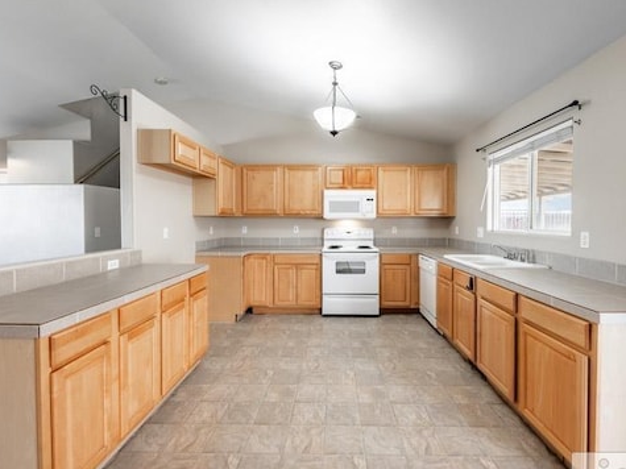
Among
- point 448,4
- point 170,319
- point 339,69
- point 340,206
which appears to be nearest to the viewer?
point 448,4

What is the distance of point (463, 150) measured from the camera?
4.21 m

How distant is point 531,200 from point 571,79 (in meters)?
1.05

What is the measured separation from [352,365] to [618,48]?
2.87 meters

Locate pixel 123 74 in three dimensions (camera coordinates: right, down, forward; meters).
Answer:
(-2.18, -1.87, 3.86)

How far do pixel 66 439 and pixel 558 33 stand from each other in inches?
126

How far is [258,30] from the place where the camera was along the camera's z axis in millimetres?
2547

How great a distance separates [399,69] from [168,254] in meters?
2.84

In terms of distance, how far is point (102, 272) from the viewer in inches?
95.7

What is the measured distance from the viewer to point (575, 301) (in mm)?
1485

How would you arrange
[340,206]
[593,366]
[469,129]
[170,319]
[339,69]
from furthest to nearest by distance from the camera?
1. [340,206]
2. [469,129]
3. [339,69]
4. [170,319]
5. [593,366]

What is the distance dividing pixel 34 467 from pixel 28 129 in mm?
5346

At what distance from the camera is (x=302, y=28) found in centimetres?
236

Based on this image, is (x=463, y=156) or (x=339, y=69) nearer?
(x=339, y=69)

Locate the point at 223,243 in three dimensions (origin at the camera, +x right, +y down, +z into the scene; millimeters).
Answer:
(-1322, 114, 5020)

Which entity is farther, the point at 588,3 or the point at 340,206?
the point at 340,206

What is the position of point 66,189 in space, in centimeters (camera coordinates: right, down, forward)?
(-237, -45, 331)

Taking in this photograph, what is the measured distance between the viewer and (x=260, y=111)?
477cm

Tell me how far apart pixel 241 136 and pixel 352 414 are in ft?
13.2

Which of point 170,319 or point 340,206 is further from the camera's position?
point 340,206

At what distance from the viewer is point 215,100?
4767mm

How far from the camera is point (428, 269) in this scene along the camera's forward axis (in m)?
3.81

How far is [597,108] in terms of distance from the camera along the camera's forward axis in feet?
6.41
